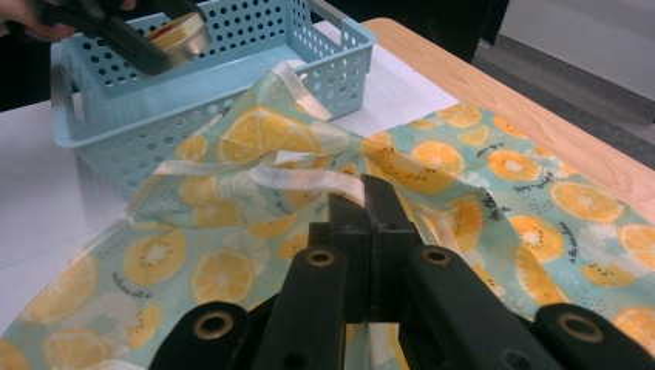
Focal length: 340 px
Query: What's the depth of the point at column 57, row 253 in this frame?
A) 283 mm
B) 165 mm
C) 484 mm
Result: A
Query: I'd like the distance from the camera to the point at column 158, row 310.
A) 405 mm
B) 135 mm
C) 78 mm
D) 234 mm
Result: D
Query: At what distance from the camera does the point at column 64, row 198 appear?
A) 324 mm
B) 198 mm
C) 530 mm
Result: A
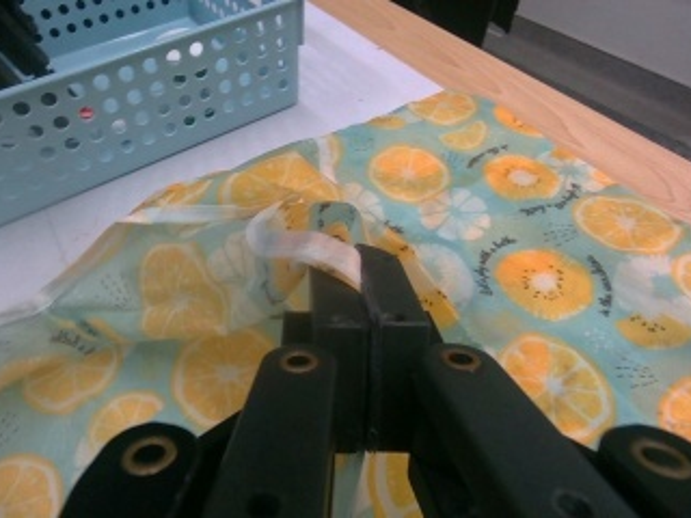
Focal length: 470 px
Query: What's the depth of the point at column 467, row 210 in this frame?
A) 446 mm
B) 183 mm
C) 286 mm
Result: C
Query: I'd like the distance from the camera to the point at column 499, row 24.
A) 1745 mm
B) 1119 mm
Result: A
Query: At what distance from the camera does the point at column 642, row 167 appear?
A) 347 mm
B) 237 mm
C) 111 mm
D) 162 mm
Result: A
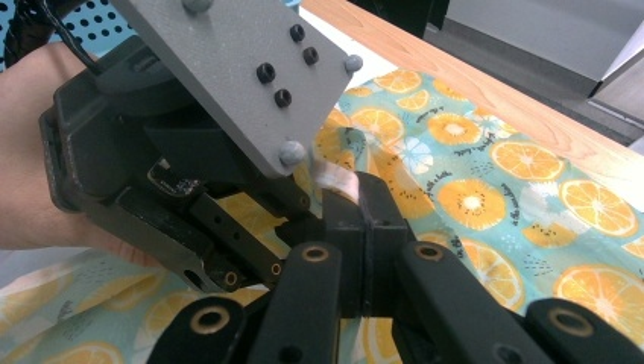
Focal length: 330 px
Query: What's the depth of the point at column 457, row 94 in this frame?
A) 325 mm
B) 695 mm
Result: A
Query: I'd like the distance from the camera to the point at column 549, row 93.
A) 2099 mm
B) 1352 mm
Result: B
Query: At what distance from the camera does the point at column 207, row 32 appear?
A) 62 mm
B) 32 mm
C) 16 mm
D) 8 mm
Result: A
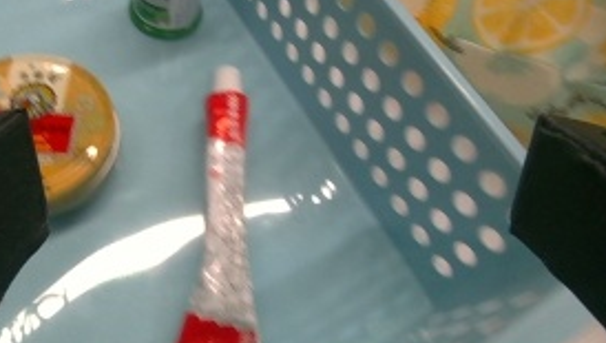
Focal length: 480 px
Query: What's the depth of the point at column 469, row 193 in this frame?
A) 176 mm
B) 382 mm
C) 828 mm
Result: A
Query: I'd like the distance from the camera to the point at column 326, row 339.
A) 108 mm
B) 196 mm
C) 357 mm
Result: B
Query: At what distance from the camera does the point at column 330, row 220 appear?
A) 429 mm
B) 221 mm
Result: B
